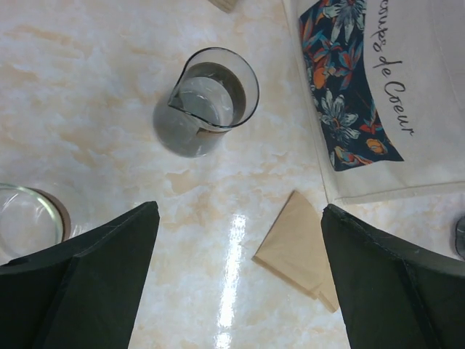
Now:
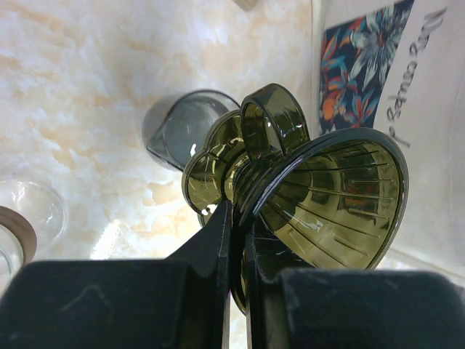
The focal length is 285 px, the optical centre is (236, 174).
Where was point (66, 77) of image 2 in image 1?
[78, 84]
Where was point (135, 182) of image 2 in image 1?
[153, 174]
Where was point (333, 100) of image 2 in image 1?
[321, 68]
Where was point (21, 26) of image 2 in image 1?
[36, 45]
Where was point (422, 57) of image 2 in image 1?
out of view
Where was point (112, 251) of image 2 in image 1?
hidden
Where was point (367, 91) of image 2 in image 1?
[350, 43]
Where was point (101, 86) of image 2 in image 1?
[111, 89]
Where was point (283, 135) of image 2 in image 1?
moved
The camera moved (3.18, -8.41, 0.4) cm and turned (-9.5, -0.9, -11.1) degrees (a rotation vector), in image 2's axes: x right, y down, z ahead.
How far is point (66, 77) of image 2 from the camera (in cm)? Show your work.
In image 1: (78, 84)
Lens distortion: small
Corrected for the turn = (78, 84) rotated by (9.5, 0.9, 11.1) degrees = (98, -2)
Parallax in y = -2 - 77 = -79 px
Pixels from centre = -2 - 174 = -176 px
Depth = (focal length * move down - pixels from centre * move ahead) / parallax = (285 * (-8.41) - (-176) * 0.4) / (-79) = (-2396.85 - (-70.4)) / (-79) = -2326.45 / (-79) = 29.4 cm
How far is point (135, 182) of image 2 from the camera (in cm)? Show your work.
In image 1: (153, 174)
Lens distortion: small
Corrected for the turn = (153, 174) rotated by (9.5, 0.9, 11.1) degrees = (163, 111)
Parallax in y = 111 - 182 = -71 px
Pixels from centre = 111 - 174 = -63 px
Depth = (focal length * move down - pixels from centre * move ahead) / parallax = (285 * (-8.41) - (-63) * 0.4) / (-71) = (-2396.85 - (-25.2)) / (-71) = -2371.65 / (-71) = 33.4 cm
